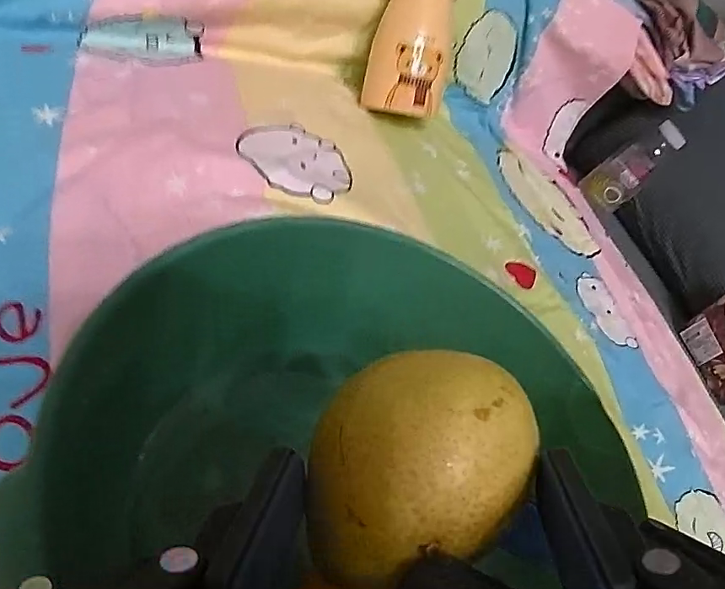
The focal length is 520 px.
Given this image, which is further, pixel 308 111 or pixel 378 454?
pixel 308 111

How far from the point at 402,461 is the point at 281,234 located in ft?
0.331

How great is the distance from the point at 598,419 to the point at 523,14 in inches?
19.53

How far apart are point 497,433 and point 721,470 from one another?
18.27 inches

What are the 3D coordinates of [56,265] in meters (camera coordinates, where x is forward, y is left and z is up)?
(0.205, 0.139, 0.015)

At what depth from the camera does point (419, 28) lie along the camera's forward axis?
0.387 m

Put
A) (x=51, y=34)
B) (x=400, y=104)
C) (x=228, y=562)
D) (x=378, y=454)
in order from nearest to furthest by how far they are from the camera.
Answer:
(x=228, y=562) < (x=378, y=454) < (x=51, y=34) < (x=400, y=104)

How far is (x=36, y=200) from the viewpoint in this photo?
0.707 feet

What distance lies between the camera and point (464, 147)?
0.482 meters

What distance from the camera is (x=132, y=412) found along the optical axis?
0.156 meters

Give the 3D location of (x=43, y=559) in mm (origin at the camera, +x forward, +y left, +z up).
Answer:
(82, 69, -53)

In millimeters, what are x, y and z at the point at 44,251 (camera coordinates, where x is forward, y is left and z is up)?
(205, 147, 22)

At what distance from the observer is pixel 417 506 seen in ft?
0.320

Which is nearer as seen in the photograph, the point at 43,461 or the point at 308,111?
the point at 43,461

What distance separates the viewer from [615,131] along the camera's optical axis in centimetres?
66.5

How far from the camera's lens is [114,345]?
0.135 meters

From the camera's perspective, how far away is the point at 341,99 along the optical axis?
41.6cm

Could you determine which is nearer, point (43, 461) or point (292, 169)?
point (43, 461)

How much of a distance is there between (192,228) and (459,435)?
195 millimetres

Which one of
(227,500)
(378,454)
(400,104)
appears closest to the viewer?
(378,454)

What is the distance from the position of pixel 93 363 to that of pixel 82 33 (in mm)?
326

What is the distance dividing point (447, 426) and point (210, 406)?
11.8 cm

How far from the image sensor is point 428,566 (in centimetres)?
9.0
